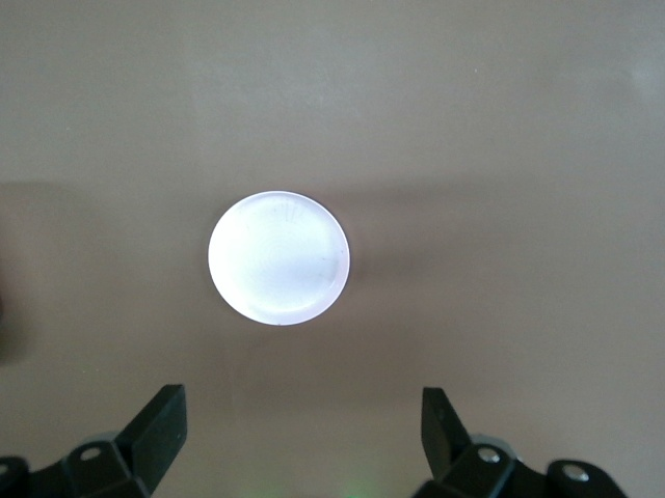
> Work out how far the white plate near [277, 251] is from the camera's viewpoint. Answer in cm. No need to be exact.
54 centimetres
> What translation, sideways and vertical only, points the jaws at the white plate? Answer in cm. No need to be exact.
left by 6 centimetres, up by 1 centimetre
